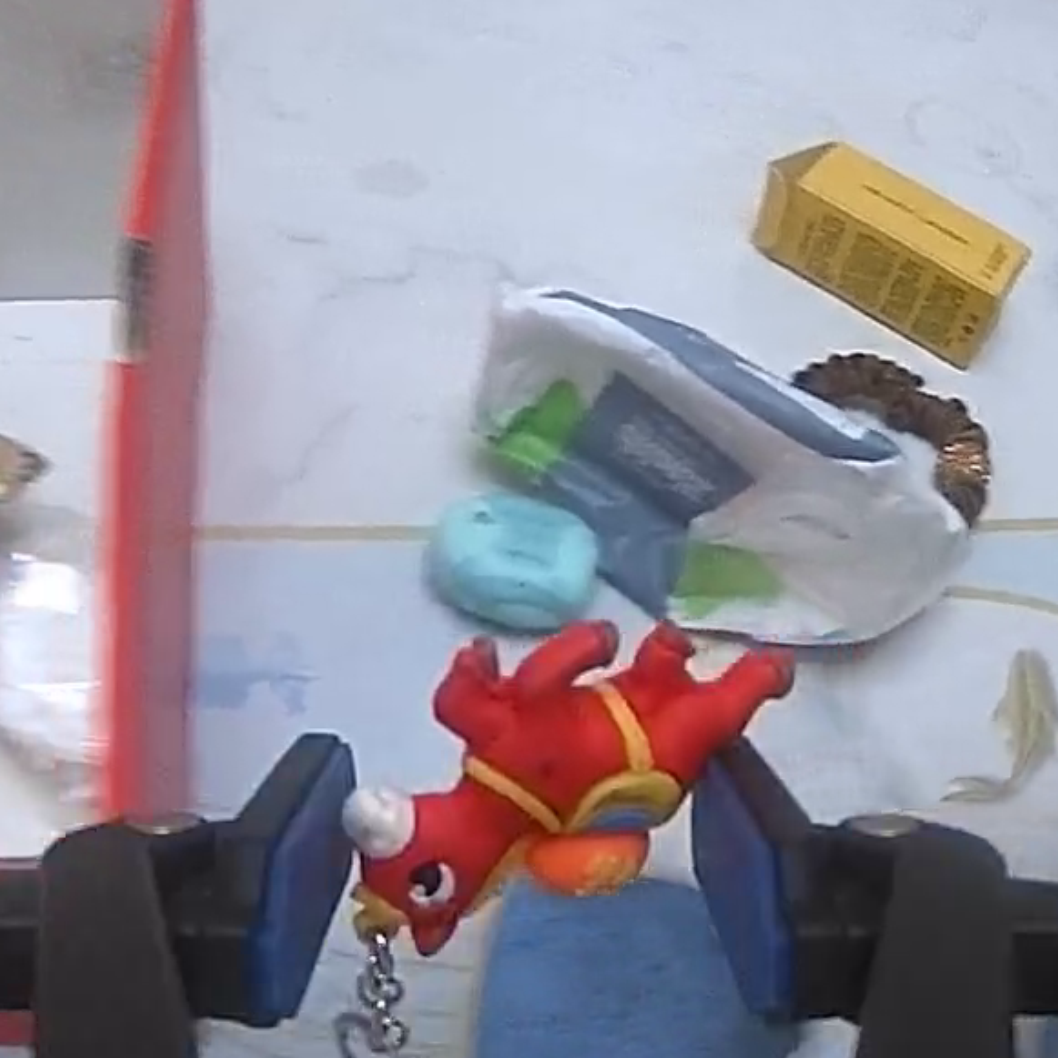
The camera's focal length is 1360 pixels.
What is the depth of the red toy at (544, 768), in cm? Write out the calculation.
Physical size ~ 2.9 cm
Endpoints: (440, 683), (646, 851)
Size in pixels = sqrt((646 - 440)**2 + (851 - 683)**2) = 266 px
Distance = focal length * physical size / size in pixels = 1360 * 2.9 / 266 = 14.8 cm
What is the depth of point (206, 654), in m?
0.30
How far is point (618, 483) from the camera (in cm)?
31.9
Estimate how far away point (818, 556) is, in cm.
29.7
